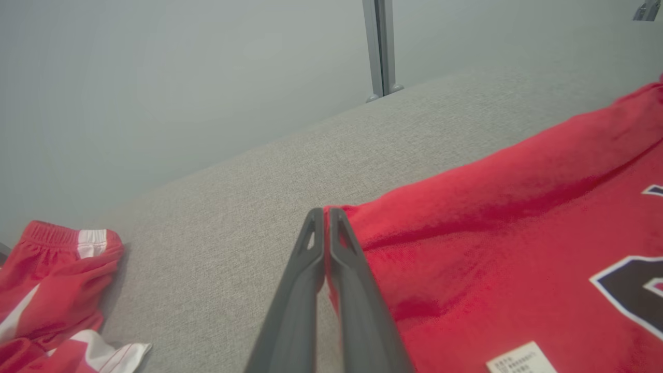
> Work out whether the point at (268, 281) or the point at (302, 82) is the more distant one.
point at (302, 82)
> Find the distance between the point at (203, 282) and the camera. Answer in m. Number only.
0.191
> What is the direct line distance between the point at (143, 199) and the point at (425, 44)? Answer in m. Number only.
0.681
> What's the range from the camera to the point at (238, 246)? Answer in m. Number only.
0.208
> closer to camera: the point at (425, 44) or the point at (143, 199)?
point at (143, 199)
> For this image, determine the depth of the point at (245, 15). Answer in m. Number only.
0.462
> Measure how far the point at (268, 281) and the point at (302, 82) are from each other. Answer in m. Number only.
0.507
